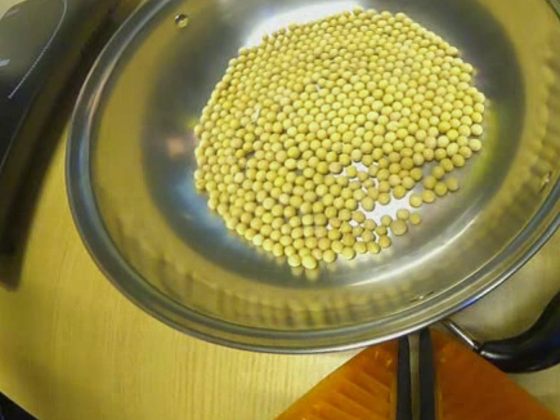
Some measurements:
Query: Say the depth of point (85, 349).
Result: Roughly 24.0 cm
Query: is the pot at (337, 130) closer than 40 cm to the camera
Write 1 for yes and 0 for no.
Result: 1
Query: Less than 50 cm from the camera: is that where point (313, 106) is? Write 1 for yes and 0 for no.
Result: 1
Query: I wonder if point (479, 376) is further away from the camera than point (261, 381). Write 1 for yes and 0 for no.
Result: 0
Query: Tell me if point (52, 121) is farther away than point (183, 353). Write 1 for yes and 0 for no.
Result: 1
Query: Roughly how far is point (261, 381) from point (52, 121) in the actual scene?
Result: Roughly 30.3 cm
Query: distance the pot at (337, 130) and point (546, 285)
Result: Roughly 13.3 cm
